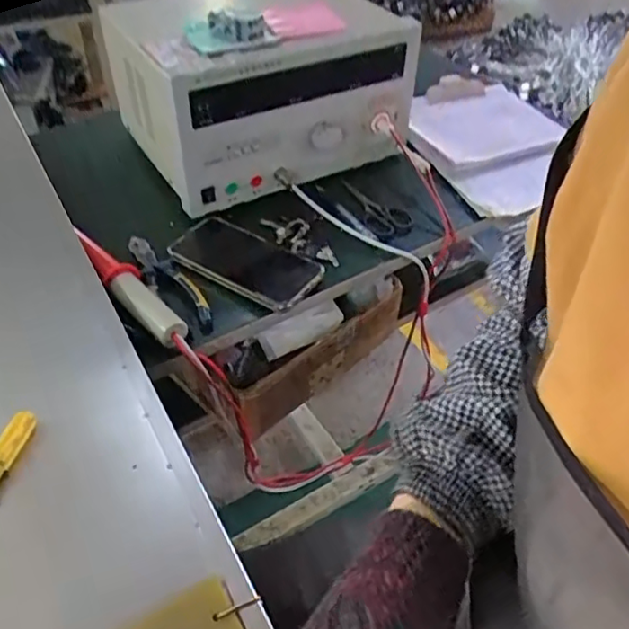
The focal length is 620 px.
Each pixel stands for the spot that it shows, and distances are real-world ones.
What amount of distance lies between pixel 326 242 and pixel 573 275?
0.46 metres

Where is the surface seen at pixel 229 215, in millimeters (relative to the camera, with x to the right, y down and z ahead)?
(-102, -120, 747)

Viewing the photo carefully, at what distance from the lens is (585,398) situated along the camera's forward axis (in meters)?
0.24

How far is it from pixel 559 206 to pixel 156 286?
456mm

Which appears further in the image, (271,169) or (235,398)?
(271,169)

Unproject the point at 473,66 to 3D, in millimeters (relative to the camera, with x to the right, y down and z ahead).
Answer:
(590, -925, 2288)

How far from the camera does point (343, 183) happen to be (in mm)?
799

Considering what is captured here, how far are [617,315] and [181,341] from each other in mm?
430

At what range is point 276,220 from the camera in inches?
29.46

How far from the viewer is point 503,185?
83.3cm

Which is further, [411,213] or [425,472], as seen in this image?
[411,213]

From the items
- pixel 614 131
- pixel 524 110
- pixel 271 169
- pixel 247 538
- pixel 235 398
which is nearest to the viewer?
pixel 614 131

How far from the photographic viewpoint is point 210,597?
1.303ft

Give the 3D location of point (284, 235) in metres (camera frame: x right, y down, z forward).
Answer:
(-0.035, -0.092, 0.725)

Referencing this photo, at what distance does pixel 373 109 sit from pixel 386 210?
0.13 metres

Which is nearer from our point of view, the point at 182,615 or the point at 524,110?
the point at 182,615

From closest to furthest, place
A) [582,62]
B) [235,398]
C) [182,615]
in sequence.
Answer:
[182,615]
[235,398]
[582,62]

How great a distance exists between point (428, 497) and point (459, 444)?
0.112 ft

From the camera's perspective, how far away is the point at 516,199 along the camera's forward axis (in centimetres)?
83.1

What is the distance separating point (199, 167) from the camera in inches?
27.66

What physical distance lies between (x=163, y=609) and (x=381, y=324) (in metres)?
0.49

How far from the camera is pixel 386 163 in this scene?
0.84 m

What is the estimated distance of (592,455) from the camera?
0.23 meters
